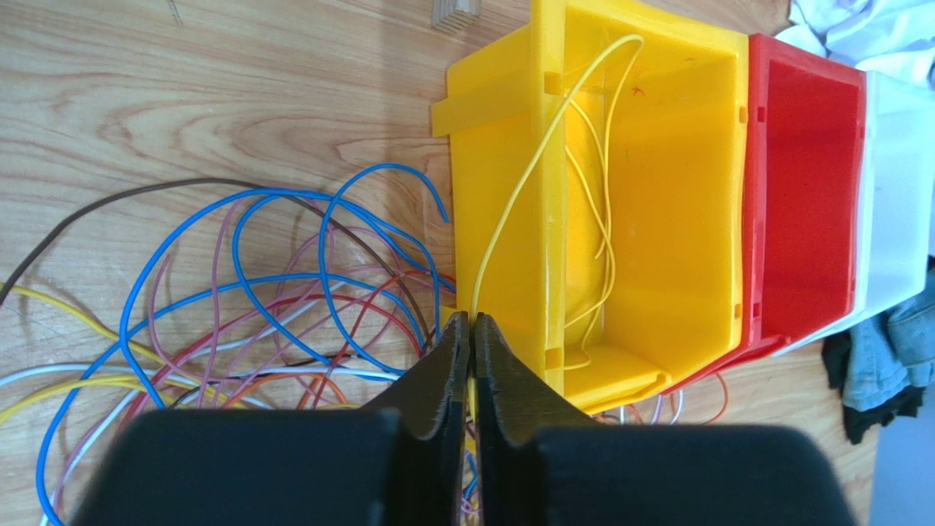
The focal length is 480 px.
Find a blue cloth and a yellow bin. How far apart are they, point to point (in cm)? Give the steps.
Blue cloth: at (891, 364), depth ≈ 44.3 cm
Yellow bin: at (667, 329), depth ≈ 23.8 cm
Difference across the image ≈ 30.3 cm
Depth difference = 44.3 - 23.8 = 20.5 cm
Straight-line distance = sqrt(difference across the image^2 + depth difference^2) = sqrt(30.3^2 + 20.5^2) = 36.6 cm
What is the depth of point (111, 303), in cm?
16.0
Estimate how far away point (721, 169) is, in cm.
21.1
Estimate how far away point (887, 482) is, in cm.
57.5
